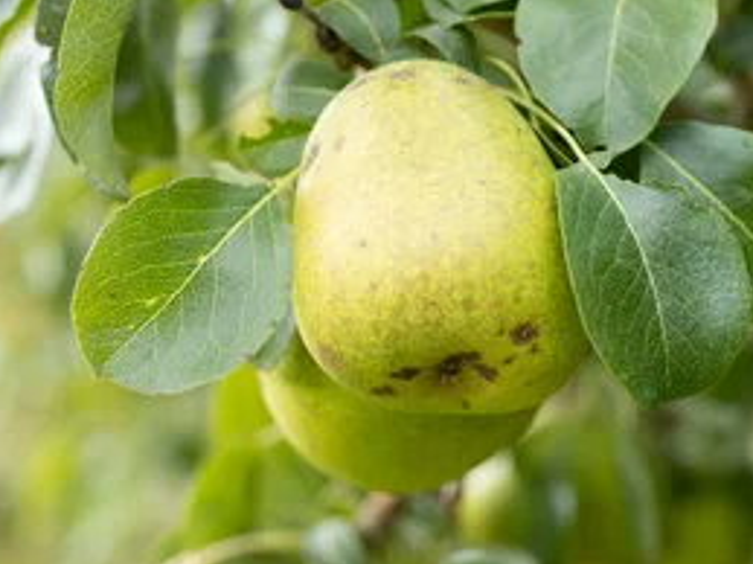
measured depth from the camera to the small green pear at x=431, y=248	49.2cm
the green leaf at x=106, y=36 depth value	52.2cm
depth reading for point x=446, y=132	50.6cm
